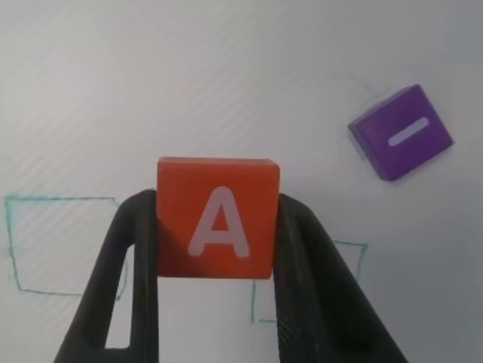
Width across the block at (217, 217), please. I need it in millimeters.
30
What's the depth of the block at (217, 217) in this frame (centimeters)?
11.3
